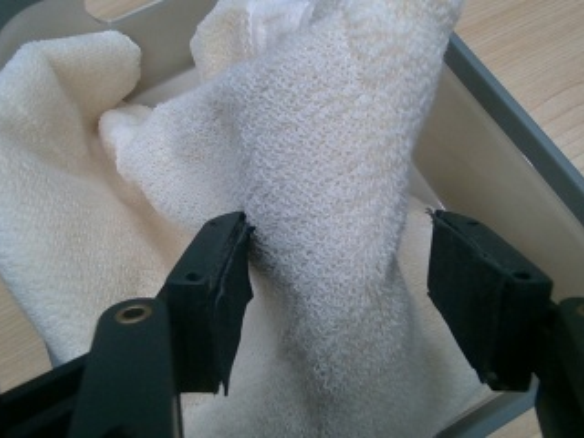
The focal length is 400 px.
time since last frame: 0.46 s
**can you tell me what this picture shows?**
a black two-fingered gripper is reaching around a bunched-up cream towel in a grey plastic bin.

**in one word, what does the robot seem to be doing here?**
grasping

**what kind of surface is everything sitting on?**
a light wood-look surface

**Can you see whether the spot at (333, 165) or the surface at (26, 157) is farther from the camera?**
surface at (26, 157)

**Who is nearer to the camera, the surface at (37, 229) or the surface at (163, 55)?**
surface at (37, 229)

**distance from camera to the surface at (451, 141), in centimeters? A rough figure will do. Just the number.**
19

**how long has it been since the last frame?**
it's been 0.46 s since the last frame.

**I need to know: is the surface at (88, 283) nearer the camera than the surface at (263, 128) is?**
no

